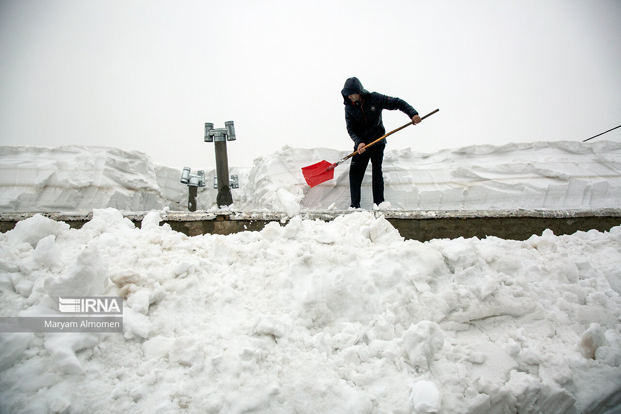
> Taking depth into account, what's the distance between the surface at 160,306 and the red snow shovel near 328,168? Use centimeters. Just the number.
291.4
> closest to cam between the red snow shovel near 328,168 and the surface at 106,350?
surface at 106,350
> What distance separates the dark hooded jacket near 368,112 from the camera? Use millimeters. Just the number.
3946
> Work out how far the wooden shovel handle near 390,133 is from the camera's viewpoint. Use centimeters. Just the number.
399.3
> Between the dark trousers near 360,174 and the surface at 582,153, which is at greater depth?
surface at 582,153
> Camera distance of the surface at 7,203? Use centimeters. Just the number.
455.4
